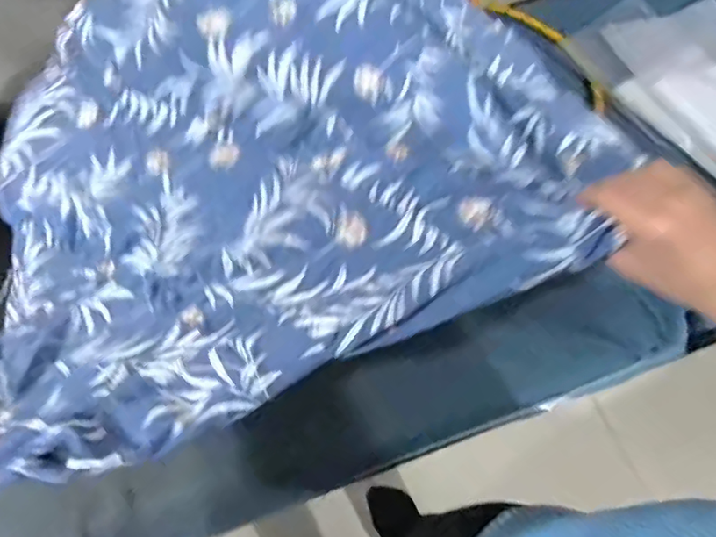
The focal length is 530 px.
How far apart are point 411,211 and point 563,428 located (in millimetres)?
939

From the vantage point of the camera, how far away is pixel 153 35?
483 millimetres

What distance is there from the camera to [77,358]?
0.439 meters

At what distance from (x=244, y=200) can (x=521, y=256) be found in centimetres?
24.3

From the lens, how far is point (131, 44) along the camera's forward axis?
487mm

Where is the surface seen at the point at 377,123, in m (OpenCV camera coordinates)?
(0.018, -0.141, 0.511)

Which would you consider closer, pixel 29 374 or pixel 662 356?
pixel 29 374

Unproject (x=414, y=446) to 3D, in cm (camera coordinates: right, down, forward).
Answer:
(6.2, 20.4, 65.0)

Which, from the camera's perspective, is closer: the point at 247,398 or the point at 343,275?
the point at 247,398

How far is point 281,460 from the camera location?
0.621m

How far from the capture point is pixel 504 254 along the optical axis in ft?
1.418

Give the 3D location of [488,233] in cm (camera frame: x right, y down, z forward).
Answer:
(10.6, -3.0, 45.8)

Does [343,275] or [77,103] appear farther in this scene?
[77,103]

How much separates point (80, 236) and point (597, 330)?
1.830 feet

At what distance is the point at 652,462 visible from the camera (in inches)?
44.71

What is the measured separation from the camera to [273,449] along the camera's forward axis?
2.038 feet

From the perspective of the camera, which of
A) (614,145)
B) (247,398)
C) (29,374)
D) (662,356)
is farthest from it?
(662,356)

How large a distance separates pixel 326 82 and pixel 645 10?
2.215 ft

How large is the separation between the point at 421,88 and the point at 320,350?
0.898 ft

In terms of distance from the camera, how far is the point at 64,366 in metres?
0.440

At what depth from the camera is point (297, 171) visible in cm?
49.3

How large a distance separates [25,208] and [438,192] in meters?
0.413

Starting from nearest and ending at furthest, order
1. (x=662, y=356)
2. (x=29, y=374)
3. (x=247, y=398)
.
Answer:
(x=247, y=398) → (x=29, y=374) → (x=662, y=356)
